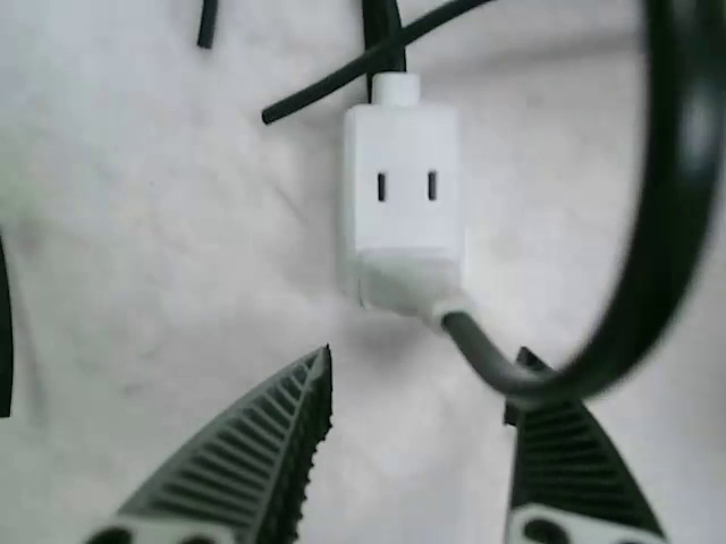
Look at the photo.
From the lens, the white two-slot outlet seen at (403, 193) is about 5.2 inches away.
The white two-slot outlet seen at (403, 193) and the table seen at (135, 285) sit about 3.4 inches from each other.
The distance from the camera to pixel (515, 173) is 5.5 inches.
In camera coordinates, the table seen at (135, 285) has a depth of 6.1 inches.
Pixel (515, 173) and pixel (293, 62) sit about 2.7 inches from each other.
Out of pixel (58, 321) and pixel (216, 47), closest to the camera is pixel (216, 47).
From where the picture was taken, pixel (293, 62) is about 5.4 inches away.
